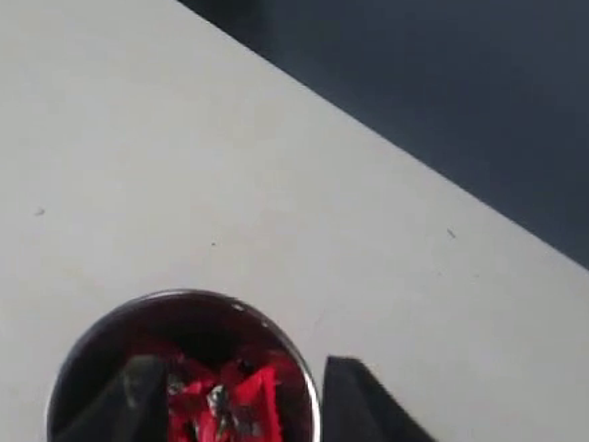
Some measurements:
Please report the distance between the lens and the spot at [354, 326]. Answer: approximately 0.261 m
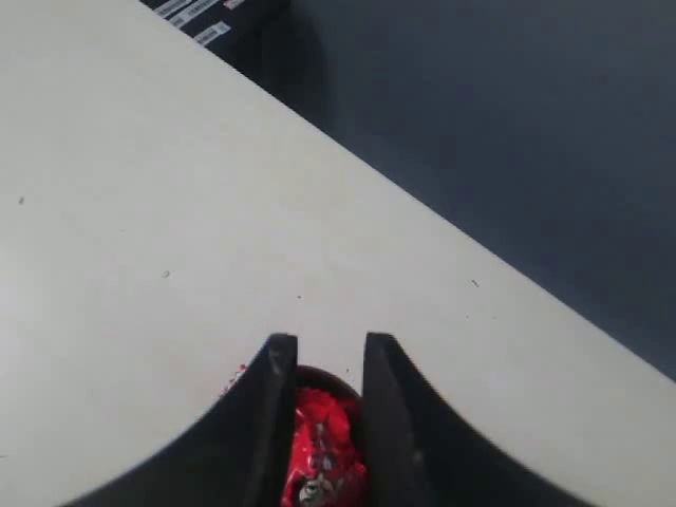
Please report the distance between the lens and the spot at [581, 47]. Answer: approximately 0.507 m
